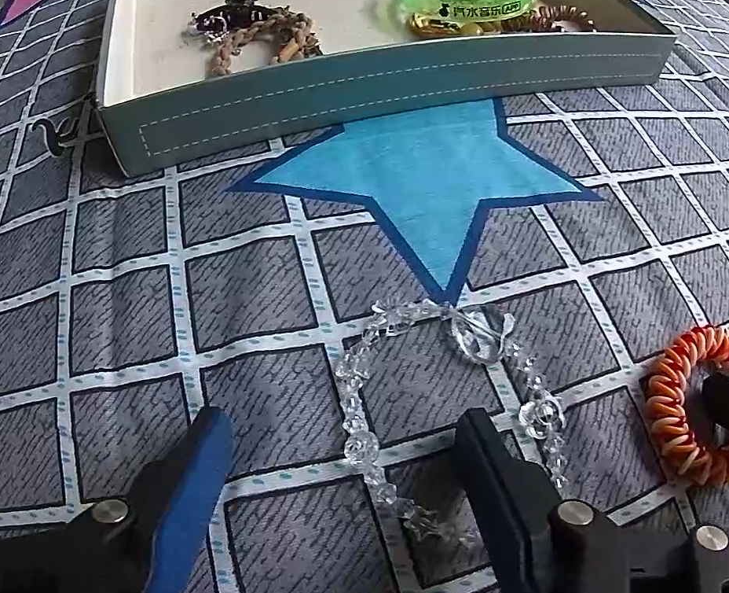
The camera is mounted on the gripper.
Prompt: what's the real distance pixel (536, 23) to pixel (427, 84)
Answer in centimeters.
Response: 9 centimeters

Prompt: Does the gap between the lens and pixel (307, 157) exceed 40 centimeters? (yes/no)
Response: No

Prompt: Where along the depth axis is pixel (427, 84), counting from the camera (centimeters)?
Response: 19 centimeters

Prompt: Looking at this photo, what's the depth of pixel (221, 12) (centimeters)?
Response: 21 centimeters

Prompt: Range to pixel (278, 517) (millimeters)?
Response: 112 millimeters

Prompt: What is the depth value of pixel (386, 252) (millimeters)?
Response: 157 millimeters

